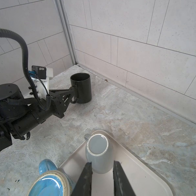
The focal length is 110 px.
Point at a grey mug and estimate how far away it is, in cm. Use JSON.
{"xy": [98, 152], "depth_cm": 25.0}
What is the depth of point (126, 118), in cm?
42.7
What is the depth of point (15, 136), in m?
0.267
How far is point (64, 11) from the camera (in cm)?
56.1
